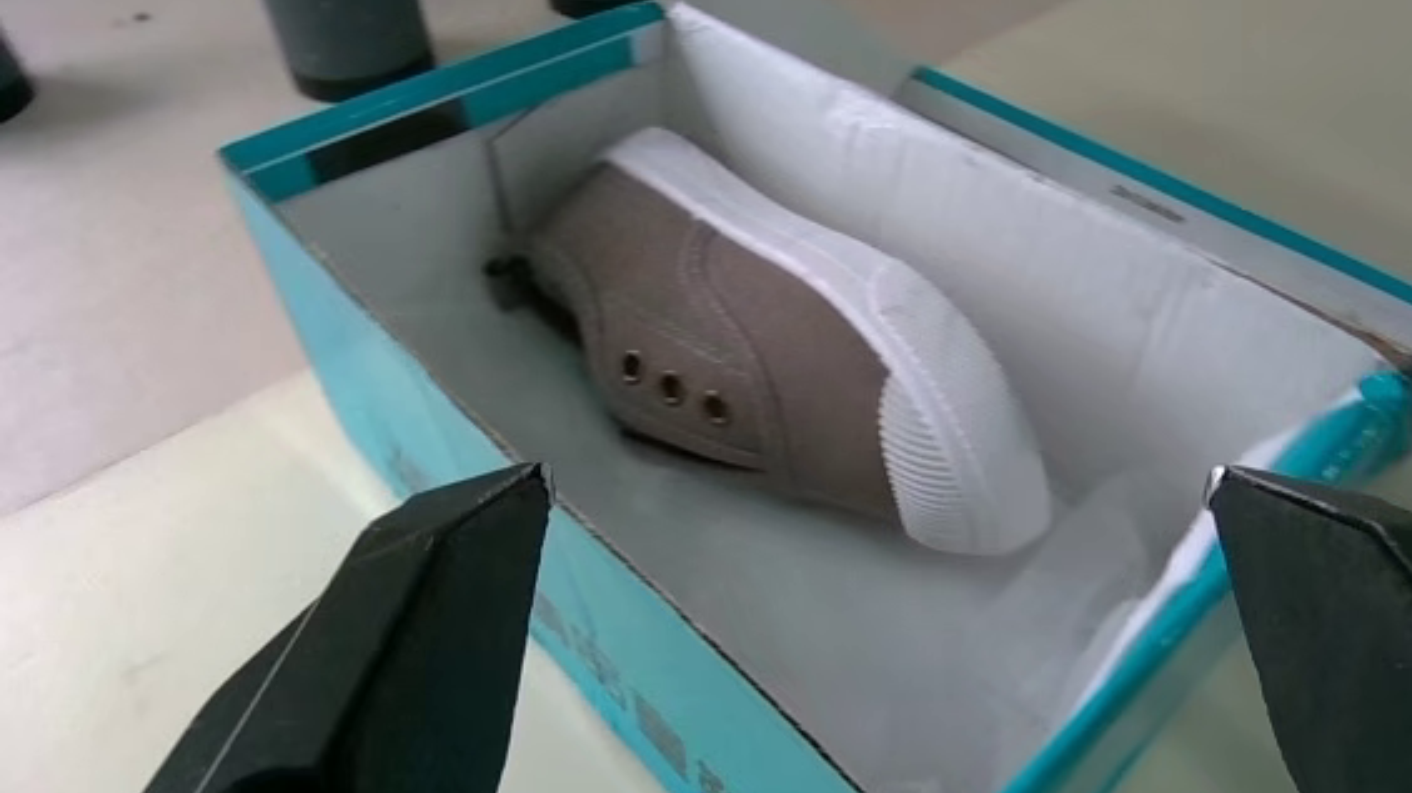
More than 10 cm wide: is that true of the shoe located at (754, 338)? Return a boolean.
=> False
